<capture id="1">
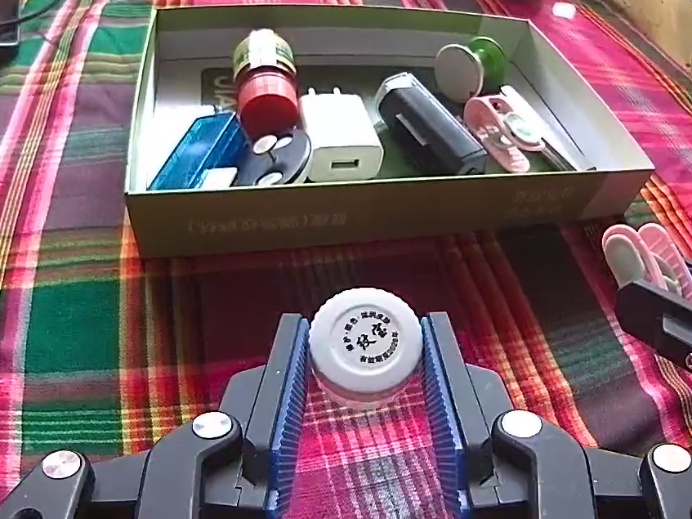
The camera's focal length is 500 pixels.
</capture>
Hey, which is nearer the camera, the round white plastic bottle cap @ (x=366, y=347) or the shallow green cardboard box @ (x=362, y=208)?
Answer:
The round white plastic bottle cap.
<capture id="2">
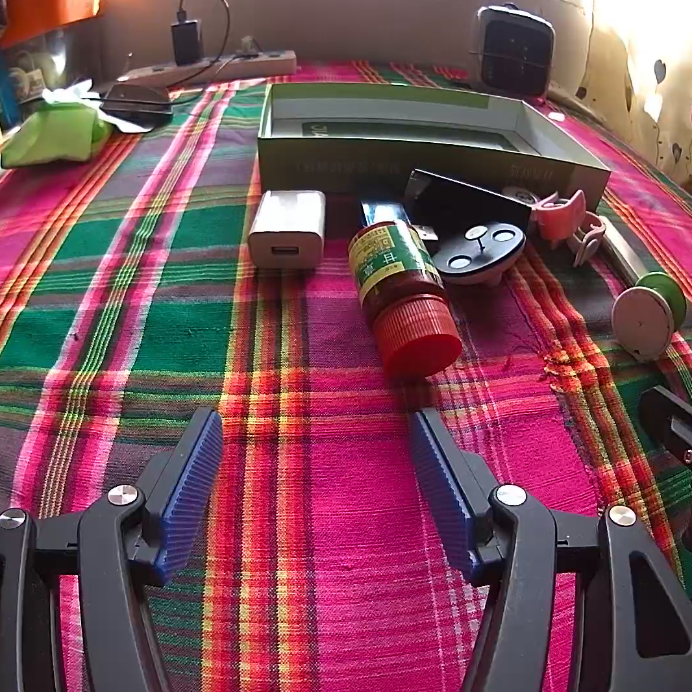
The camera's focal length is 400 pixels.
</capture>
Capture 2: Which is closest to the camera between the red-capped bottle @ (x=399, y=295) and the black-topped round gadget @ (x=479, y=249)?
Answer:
The red-capped bottle.
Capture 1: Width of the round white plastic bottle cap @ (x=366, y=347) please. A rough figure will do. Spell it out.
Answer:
Twenty-six millimetres.
